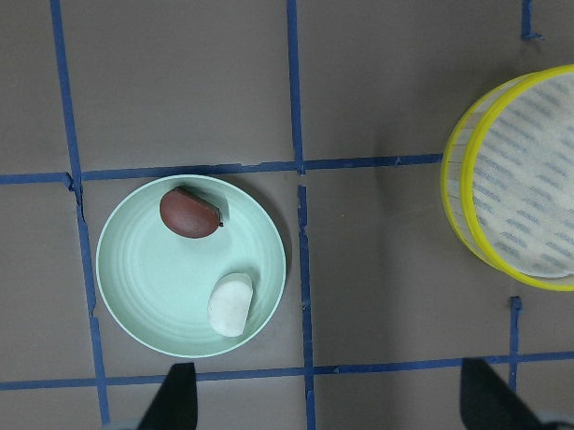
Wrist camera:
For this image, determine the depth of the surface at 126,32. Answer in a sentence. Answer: The range from the camera to the surface at 126,32 is 45.2cm.
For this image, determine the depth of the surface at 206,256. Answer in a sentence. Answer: The range from the camera to the surface at 206,256 is 48.4cm.
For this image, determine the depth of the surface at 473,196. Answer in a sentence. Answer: The range from the camera to the surface at 473,196 is 43.0cm.
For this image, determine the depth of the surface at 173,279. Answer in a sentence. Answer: The range from the camera to the surface at 173,279 is 48.7cm.
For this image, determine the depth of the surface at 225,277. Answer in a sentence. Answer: The range from the camera to the surface at 225,277 is 47.5cm.
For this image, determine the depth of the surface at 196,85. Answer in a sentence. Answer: The range from the camera to the surface at 196,85 is 46.0cm.
